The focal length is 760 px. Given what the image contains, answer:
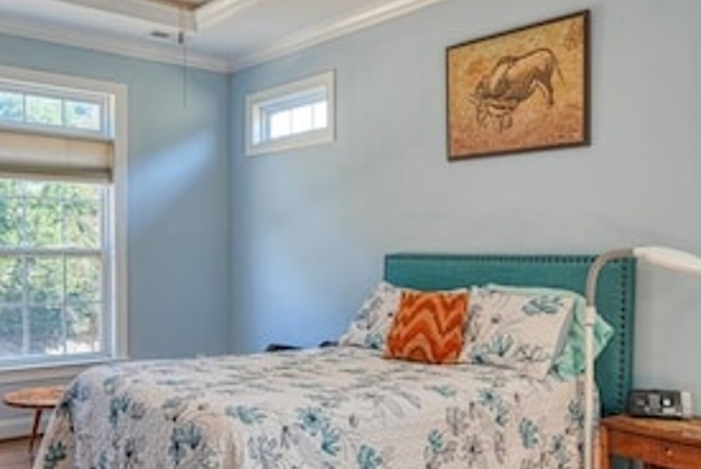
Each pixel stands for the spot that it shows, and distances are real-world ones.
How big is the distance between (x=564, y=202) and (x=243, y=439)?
7.21 ft

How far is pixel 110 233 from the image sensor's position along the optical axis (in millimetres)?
5431

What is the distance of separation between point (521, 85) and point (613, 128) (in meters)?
0.58

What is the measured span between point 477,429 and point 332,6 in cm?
289

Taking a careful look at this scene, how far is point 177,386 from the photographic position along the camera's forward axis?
109 inches

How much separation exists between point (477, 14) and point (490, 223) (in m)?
1.14

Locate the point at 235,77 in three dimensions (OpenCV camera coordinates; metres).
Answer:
(-0.92, -1.24, 6.06)

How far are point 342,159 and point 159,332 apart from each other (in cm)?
194

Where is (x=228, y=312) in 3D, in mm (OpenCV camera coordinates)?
(-987, 631, 6043)

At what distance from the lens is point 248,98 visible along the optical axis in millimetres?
5894

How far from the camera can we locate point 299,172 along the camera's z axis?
5.39 m

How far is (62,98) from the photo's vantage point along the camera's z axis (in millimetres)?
5264

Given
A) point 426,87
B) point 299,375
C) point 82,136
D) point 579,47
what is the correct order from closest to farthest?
point 299,375 → point 579,47 → point 426,87 → point 82,136

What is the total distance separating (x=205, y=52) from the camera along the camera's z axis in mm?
5777

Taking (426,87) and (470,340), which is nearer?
(470,340)

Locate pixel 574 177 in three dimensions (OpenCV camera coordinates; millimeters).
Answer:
(1089, -274, 3715)

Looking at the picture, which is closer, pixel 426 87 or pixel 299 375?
pixel 299 375

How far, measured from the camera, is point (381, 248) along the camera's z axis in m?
4.76

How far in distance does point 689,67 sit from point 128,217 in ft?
12.5

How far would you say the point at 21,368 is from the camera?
16.2ft

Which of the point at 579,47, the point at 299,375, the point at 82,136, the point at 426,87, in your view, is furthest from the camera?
the point at 82,136

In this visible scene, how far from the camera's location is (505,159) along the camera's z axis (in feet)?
13.2

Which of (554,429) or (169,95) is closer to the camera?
(554,429)
